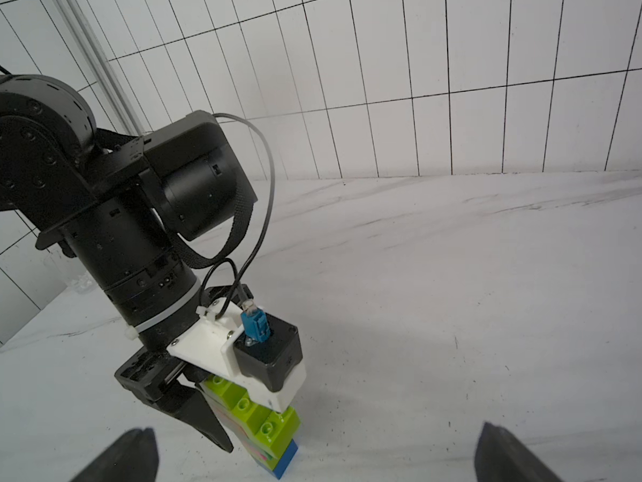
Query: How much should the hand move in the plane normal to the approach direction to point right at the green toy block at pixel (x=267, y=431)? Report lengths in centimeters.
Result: 4.0cm left and 16.9cm down
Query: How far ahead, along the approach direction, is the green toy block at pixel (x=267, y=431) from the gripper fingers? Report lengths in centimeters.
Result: 13.4cm
